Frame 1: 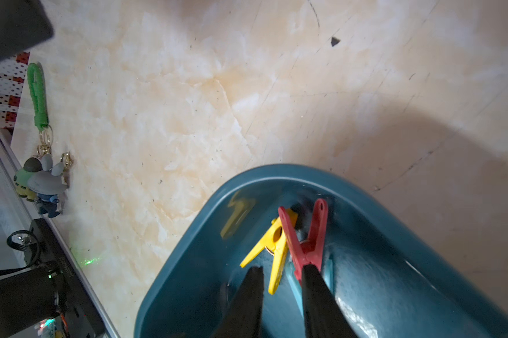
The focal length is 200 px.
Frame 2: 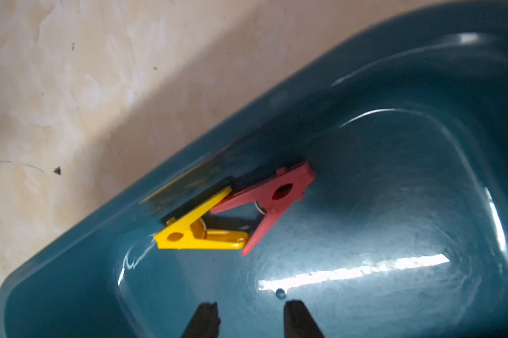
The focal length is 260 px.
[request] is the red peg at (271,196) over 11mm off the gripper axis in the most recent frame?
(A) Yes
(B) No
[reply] (A) Yes
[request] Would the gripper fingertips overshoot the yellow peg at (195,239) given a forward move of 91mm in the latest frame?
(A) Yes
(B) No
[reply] (A) Yes
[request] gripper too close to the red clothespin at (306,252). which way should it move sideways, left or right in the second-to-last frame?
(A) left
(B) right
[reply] (A) left
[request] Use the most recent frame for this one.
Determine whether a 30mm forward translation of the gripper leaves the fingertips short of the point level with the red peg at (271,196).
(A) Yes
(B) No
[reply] (A) Yes
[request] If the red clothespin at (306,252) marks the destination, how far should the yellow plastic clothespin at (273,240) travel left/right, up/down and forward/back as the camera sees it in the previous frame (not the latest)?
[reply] right: 19mm, down: 0mm, back: 18mm
